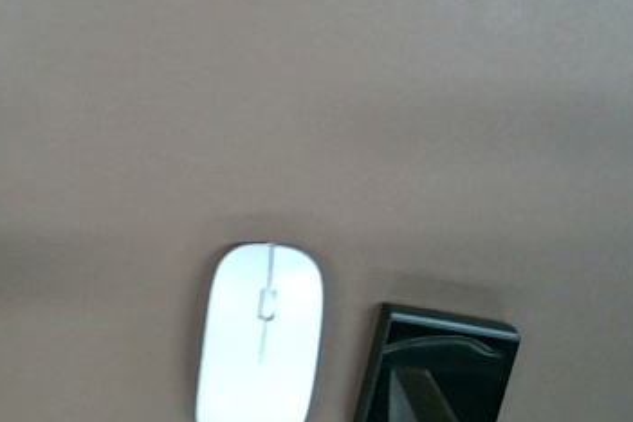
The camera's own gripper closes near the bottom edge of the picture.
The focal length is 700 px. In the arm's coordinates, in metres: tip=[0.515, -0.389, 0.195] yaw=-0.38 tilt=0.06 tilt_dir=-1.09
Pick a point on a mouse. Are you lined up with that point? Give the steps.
Mouse: at (266, 298)
Spot straight below the gripper: (193, 216)
Gap right in the image ≈ 0.035 m
Gap up in the image ≈ -0.038 m
Image right, in the arm's axes = (cos(yaw), sin(yaw)) = (cos(-0.38), sin(-0.38)) = (0.929, -0.371)
Image up, in the arm's axes = (-sin(yaw), cos(yaw)) = (0.371, 0.929)
Move = gap right * image right + gap up * image up = 0.035 * (0.929, -0.371) + (-0.038) * (0.371, 0.929) = (0.018, -0.048) m
New position = tip + move = (0.515, -0.389) + (0.018, -0.048) = (0.533, -0.437) m
Length of the move = sqrt(0.018^2 + (-0.048)^2) = 0.051 m
Lined up (within 0.02 m)? 0.051 >= 0.02, so no
